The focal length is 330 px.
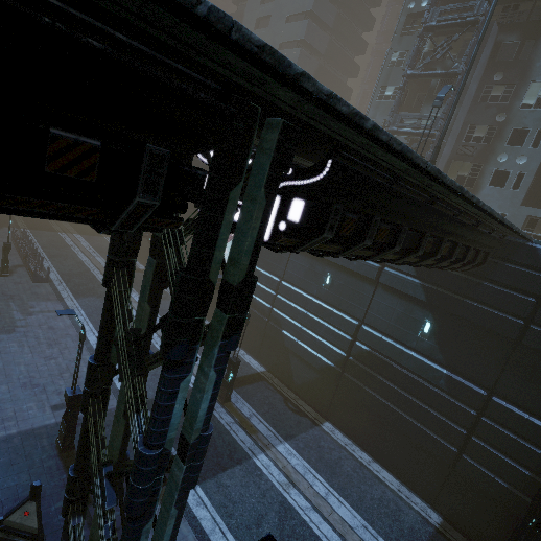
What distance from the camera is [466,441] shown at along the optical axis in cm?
1448

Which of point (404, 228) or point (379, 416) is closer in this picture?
point (404, 228)

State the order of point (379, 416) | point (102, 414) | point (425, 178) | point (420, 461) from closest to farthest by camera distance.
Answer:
point (425, 178) → point (102, 414) → point (420, 461) → point (379, 416)

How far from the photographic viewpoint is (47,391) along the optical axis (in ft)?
47.6

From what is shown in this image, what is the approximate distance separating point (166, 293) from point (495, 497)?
2499cm

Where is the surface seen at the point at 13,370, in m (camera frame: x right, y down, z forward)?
(-12.03, 4.67, 15.05)

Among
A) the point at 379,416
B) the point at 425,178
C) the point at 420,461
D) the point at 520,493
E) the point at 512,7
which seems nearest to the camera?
the point at 425,178

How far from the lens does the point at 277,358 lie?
850 inches

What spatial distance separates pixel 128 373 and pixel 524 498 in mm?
15321

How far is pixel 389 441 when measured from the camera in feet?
54.1

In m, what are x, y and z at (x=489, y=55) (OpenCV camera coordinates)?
(16.71, -16.43, 26.48)

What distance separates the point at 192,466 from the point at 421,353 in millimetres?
12881

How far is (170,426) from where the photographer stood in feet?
17.4

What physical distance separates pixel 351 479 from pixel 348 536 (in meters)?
2.86

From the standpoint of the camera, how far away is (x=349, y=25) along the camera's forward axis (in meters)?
43.3

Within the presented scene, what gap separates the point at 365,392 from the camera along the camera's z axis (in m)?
17.2

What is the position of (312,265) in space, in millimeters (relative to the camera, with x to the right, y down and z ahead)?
(2468, -256, 19947)

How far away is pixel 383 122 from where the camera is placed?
32.3m

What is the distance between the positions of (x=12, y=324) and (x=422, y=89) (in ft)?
122

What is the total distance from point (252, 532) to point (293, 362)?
10.0m

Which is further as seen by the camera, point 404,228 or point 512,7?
point 512,7

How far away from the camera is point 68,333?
19.1 metres

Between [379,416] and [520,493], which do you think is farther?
[379,416]
